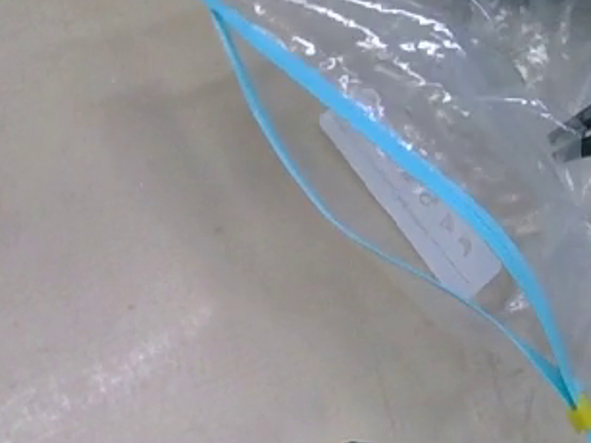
- Estimate the true distance between pixel (x=380, y=361) and pixel (x=372, y=384). (in cm)
- about 1.3 centimetres
- Camera-to-pixel (x=206, y=416) range? (in cm)
- about 37.7 centimetres
- Can you tell if pixel (x=141, y=262) is more than 20 centimetres away from the camera?
- yes
